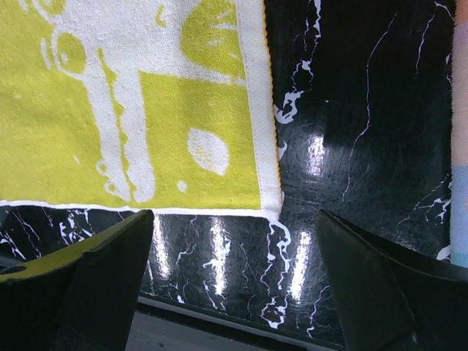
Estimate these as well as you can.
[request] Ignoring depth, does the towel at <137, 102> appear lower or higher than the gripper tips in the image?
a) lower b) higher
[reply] b) higher
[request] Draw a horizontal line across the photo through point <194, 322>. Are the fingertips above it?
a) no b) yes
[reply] b) yes
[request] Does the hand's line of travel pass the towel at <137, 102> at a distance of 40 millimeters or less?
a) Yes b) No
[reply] b) No
